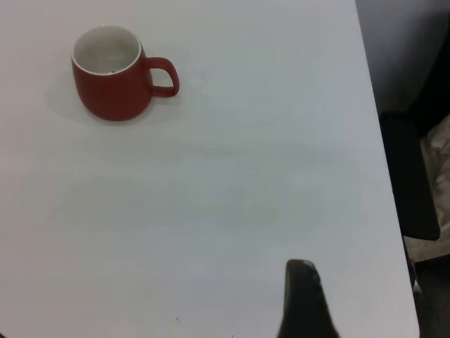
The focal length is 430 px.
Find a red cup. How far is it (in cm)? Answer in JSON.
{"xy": [112, 74], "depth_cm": 47.5}
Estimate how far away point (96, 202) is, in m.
0.495
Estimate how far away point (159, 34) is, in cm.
63.0
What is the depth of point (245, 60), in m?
0.616
